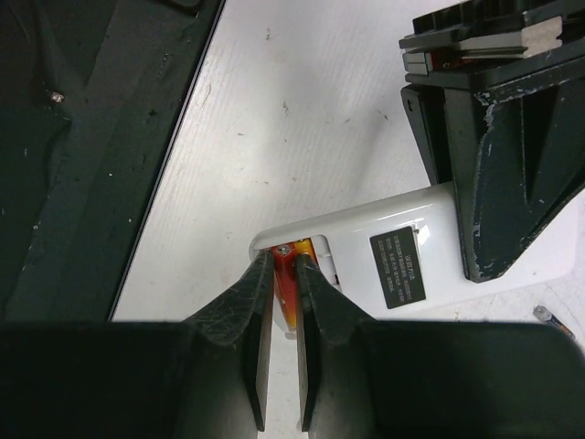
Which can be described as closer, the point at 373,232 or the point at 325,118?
the point at 373,232

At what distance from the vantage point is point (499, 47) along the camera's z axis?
0.321 feet

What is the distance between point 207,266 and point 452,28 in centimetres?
21.5

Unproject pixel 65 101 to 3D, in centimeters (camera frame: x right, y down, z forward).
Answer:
(-15.3, -8.0, 24.2)

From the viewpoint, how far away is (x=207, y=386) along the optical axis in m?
0.047

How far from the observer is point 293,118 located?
0.270 m

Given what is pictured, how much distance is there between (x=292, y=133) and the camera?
0.271m

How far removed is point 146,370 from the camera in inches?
1.23

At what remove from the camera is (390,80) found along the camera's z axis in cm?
28.0

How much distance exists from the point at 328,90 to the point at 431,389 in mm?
267

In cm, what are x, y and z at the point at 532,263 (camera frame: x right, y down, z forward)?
(10.0, 1.9, 14.7)

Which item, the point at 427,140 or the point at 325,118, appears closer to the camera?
the point at 427,140

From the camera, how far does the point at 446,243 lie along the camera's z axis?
0.144 meters

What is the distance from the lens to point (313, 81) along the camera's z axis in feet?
0.887

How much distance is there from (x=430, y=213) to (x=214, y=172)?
6.66 inches

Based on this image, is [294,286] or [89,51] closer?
[294,286]

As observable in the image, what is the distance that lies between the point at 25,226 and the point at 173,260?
0.101 m
